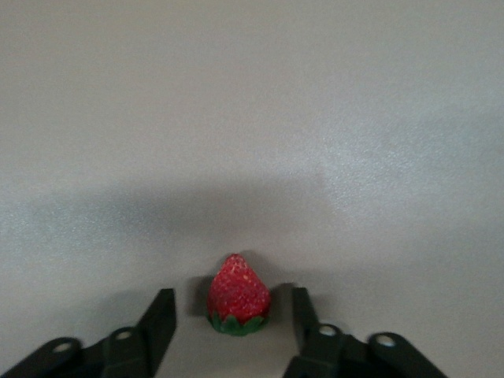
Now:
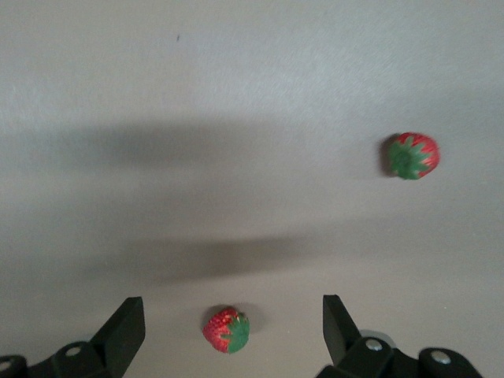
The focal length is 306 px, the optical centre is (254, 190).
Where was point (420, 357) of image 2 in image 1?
on the gripper
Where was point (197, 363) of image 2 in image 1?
out of view
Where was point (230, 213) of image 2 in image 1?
out of view
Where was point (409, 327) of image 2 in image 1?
out of view
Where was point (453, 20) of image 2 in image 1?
out of view
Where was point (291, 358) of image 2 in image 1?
out of view
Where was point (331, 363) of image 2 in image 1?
on the gripper
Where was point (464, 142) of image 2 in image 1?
out of view
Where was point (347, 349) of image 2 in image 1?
on the gripper
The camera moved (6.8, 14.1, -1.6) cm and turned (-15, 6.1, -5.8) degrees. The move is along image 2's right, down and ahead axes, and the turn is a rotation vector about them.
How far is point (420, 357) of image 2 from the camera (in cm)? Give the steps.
Same point in image 1: it moves with the camera, so can't triangulate
Depth by eye ~ 9.8 cm
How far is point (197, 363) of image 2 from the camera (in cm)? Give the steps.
Same point in image 1: out of view, so can't triangulate
Depth by eye ~ 26.1 cm
